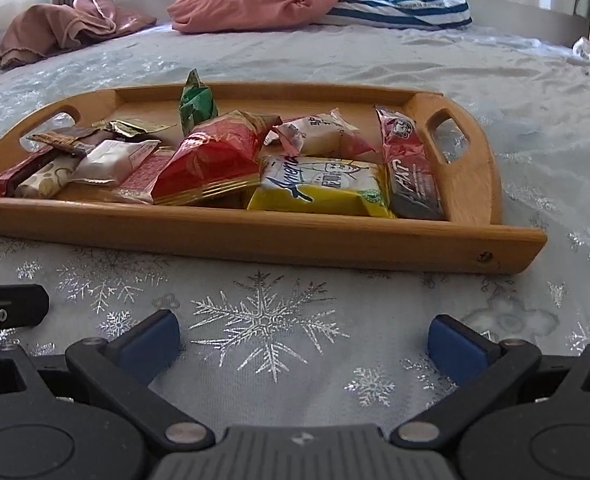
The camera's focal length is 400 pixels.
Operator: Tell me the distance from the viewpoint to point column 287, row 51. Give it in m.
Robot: Looks like 0.682 m.
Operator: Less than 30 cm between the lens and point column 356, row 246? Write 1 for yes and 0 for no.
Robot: 1
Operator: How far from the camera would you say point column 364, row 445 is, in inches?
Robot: Around 2.2 in.
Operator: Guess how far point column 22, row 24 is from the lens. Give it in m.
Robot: It's about 0.938 m away.
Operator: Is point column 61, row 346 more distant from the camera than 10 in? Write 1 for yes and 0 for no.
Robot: 0
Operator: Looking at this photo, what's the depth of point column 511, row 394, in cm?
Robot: Its depth is about 6.8 cm.
